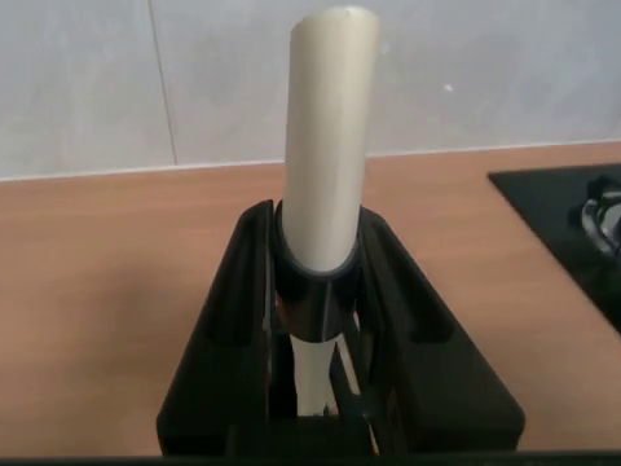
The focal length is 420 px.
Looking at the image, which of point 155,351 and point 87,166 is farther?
point 87,166

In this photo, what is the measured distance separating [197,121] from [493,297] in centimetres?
50.7

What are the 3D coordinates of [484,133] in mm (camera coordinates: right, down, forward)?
(300, -172, 753)

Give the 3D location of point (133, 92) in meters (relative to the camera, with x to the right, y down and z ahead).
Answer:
(-0.269, -0.213, 0.623)

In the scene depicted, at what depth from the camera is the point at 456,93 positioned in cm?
69.8

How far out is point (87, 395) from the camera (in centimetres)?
39.4

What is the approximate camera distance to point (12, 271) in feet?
1.595

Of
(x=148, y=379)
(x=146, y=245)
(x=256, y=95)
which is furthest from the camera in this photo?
(x=256, y=95)

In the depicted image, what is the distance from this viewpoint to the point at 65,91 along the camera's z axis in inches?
23.49

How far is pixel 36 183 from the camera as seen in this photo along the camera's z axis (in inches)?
23.91

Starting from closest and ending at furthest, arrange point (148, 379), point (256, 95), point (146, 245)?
point (148, 379) < point (146, 245) < point (256, 95)

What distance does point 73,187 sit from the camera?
0.610 meters

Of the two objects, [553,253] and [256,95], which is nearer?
[553,253]

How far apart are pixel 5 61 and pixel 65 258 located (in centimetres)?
29.3

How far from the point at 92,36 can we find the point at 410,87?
0.475m

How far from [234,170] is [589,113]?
549 millimetres

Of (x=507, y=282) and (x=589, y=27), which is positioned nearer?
(x=507, y=282)

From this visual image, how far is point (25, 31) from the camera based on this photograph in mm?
530

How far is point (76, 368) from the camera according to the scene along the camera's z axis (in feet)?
1.351

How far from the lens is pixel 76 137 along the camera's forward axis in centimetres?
65.1

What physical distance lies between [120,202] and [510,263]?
1.710ft

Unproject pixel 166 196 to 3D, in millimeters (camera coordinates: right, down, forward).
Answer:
(-219, -56, 624)

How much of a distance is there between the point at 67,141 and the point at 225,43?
300 millimetres
